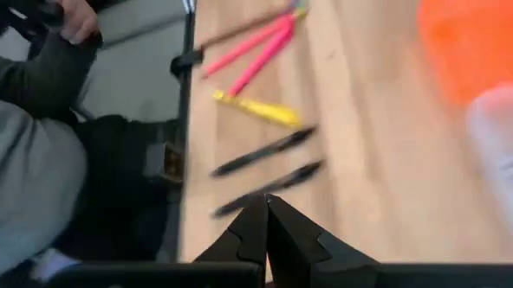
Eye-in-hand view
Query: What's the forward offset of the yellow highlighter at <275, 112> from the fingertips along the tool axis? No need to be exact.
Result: 23 centimeters.
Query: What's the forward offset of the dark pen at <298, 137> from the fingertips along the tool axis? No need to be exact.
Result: 20 centimeters.
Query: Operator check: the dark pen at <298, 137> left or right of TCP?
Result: Right.
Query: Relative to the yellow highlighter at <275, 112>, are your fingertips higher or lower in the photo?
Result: Lower.
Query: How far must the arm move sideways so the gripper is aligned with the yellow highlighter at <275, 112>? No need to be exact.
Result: Right: 3 centimeters.
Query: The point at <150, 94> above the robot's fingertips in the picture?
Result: Yes.
